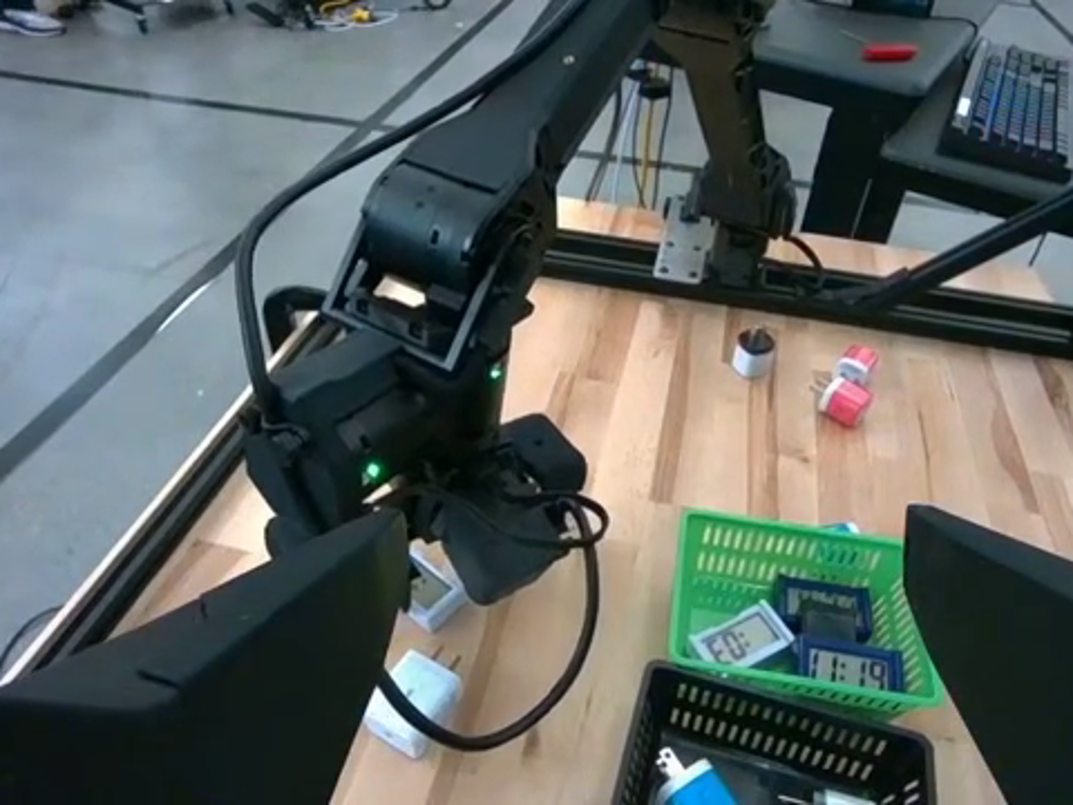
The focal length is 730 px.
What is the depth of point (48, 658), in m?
0.424
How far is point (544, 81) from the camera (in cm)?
33.2
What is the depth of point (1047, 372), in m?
0.700
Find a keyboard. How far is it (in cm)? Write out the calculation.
Position in the image: (1011, 121)
Edge pixels: (959, 95), (1072, 123)
Span in pixels = sqrt((1072 - 959)^2 + (123 - 95)^2) = 116 px
True span: about 14.4 cm
Depth = focal length * true span / span in pixels = 730 * 14.4 / 116 = 90.6 cm
